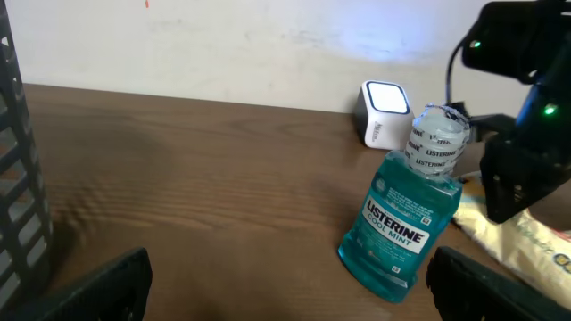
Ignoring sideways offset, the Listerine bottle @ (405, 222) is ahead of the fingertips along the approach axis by 11.2 centimeters.
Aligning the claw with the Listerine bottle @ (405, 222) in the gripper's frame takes 9.3 centimeters to the right and 7.1 centimeters down.
